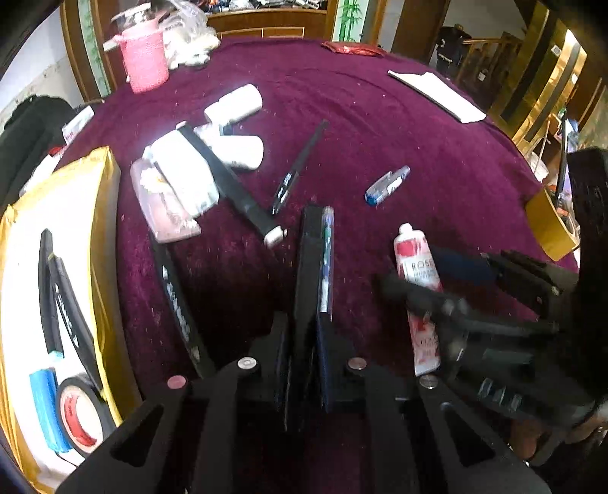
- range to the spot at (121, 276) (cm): 14
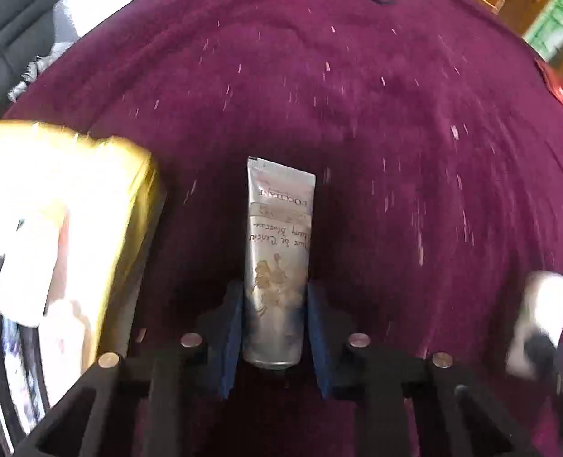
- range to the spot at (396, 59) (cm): 18
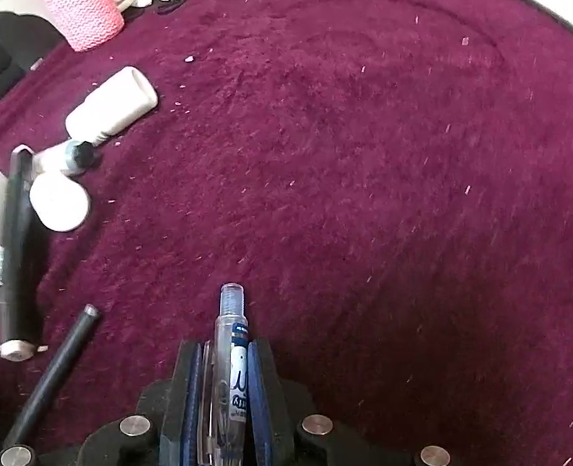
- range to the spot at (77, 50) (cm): 41
